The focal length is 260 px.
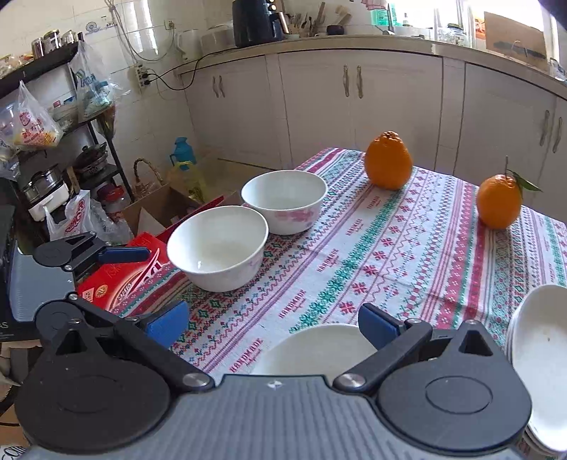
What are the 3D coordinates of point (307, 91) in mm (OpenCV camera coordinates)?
(147, -684, 1043)

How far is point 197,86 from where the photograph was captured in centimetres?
142.2

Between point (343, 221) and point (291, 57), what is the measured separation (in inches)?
39.91

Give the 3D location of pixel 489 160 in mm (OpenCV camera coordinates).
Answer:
(797, -305, 701)

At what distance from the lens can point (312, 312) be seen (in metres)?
0.245

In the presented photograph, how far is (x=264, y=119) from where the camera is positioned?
1.296 m

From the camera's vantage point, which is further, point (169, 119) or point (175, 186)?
point (169, 119)

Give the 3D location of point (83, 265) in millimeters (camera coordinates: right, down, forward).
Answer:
(-174, 21, 194)

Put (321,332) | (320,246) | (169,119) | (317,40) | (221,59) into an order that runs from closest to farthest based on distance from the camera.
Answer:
1. (321,332)
2. (320,246)
3. (317,40)
4. (221,59)
5. (169,119)

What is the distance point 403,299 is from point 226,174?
5.409ft

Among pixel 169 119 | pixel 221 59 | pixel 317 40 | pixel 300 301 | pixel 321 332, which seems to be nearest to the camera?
pixel 321 332

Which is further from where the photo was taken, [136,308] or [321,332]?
[136,308]

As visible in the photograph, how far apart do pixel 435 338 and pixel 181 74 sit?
6.137 feet

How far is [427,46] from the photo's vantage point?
0.585 metres

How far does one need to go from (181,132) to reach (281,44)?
96.9 centimetres

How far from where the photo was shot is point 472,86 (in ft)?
1.938

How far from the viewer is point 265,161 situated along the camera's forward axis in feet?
4.903

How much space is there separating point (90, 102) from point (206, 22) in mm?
1166

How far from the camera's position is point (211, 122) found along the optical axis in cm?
157.1

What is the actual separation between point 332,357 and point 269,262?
0.154 m

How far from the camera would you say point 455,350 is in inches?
2.37

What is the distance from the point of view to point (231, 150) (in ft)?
5.308

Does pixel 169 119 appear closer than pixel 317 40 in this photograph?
No
